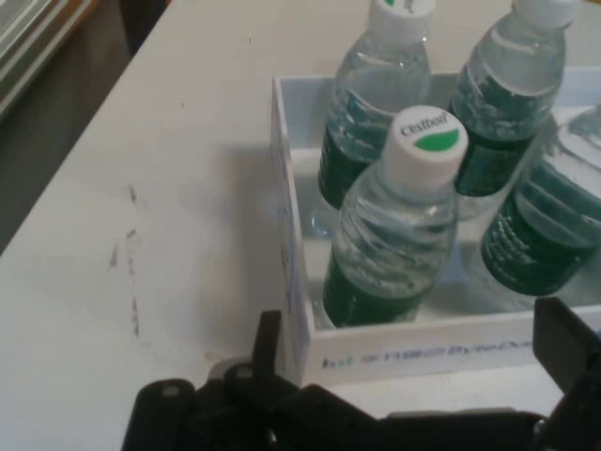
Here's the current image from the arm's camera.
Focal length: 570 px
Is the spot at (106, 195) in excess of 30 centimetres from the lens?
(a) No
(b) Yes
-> (b) Yes
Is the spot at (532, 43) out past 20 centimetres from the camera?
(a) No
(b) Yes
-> (b) Yes
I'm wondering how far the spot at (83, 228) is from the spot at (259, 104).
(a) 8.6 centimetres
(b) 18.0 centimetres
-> (b) 18.0 centimetres
